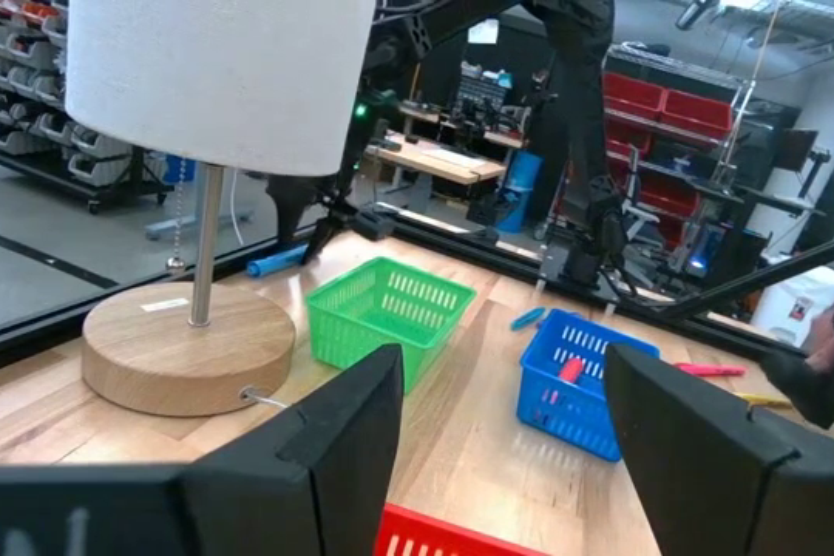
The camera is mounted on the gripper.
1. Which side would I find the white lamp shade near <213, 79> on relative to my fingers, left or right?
The answer is left.
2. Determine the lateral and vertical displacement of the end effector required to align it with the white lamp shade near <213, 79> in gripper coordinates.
You'd move 142 mm left and 67 mm up.
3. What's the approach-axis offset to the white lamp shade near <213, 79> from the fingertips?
Roughly 185 mm ahead of the tips.
